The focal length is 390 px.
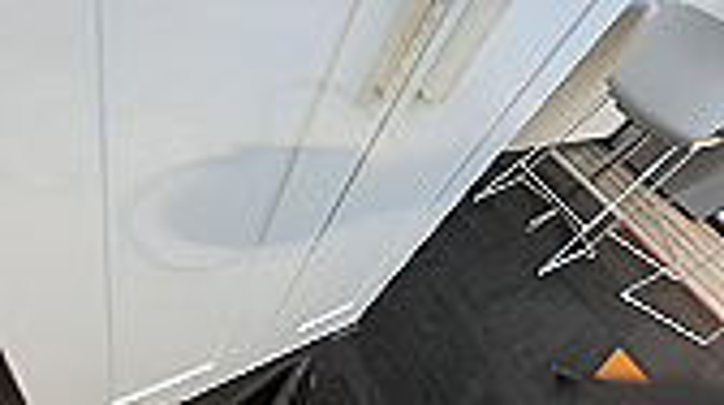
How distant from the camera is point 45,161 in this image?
299mm

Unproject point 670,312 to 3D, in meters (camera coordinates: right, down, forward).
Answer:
(1.692, 0.537, 2.073)

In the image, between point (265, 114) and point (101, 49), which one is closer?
point (101, 49)

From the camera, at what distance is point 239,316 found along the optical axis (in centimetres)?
74.2

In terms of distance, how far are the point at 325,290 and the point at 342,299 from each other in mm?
139

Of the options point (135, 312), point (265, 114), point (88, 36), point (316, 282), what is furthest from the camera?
point (316, 282)

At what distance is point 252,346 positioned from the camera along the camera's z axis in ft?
3.031

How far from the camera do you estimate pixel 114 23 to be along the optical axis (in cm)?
25.3

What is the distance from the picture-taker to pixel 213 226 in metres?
0.477

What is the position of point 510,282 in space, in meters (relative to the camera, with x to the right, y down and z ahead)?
(0.693, 0.311, 1.739)

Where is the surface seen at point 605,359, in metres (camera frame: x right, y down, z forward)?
(1.058, 0.624, 1.634)

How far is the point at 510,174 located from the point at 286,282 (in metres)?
2.061

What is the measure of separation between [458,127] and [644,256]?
7.993 ft

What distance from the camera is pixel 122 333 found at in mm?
561

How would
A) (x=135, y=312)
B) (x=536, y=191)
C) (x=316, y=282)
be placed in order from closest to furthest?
1. (x=135, y=312)
2. (x=316, y=282)
3. (x=536, y=191)

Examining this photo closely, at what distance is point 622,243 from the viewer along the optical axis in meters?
2.396

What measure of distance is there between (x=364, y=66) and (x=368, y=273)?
63.9 centimetres

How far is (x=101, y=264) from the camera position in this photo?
1.381 feet

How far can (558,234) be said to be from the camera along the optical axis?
216.7cm

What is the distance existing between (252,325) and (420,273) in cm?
88.7

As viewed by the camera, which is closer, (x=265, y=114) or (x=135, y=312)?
(x=265, y=114)

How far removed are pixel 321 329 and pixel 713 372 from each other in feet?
6.591
